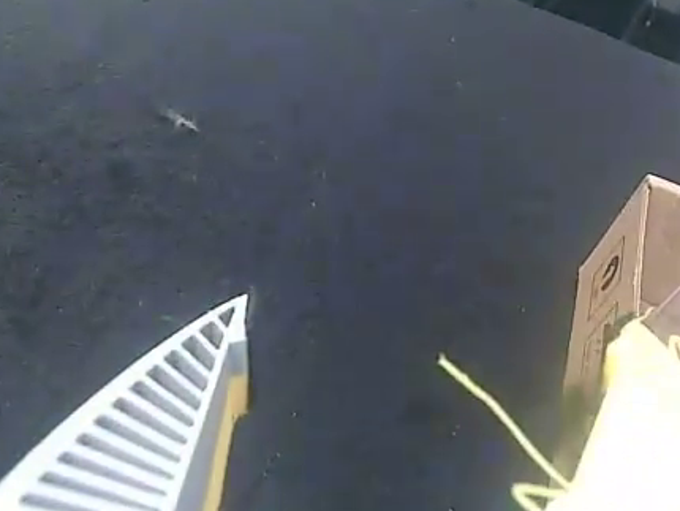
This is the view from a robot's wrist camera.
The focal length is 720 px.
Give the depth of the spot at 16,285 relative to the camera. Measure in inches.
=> 8.5 in.
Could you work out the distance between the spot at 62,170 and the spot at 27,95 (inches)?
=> 1.6 in.
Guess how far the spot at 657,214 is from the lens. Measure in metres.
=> 0.218 m.
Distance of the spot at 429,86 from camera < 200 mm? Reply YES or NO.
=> NO.
